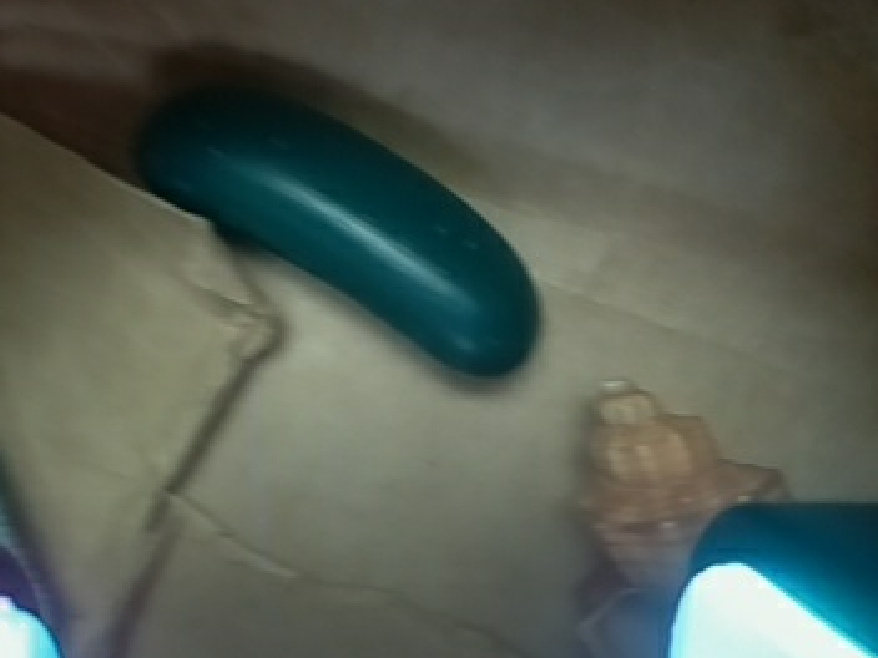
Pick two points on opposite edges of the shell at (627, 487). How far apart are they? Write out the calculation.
Real span: about 2.2 cm
Endpoints: (584, 519), (709, 429)
Span in the image = sqrt((709 - 584)^2 + (519 - 429)^2) = 154 px
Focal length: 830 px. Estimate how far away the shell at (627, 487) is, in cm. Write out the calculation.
Depth = focal length * real span / span in the image = 830 * 2.2 / 154 = 11.9 cm
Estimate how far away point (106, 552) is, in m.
0.14
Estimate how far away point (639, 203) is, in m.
0.13
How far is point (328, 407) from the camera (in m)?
0.14
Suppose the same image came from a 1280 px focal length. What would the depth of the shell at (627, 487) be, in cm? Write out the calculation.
Depth = focal length * real span / span in the image = 1280 * 2.2 / 154 = 18.3 cm
